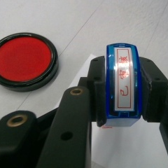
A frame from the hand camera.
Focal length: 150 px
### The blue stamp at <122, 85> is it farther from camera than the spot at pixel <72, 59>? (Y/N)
N

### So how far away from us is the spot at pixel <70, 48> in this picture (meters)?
approx. 0.194 meters

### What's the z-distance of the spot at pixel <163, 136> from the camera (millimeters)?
approx. 79 millimeters

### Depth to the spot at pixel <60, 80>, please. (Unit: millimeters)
approx. 176 millimeters

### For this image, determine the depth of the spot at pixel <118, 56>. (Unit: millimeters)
approx. 102 millimeters

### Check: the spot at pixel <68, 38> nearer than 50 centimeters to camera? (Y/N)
Y

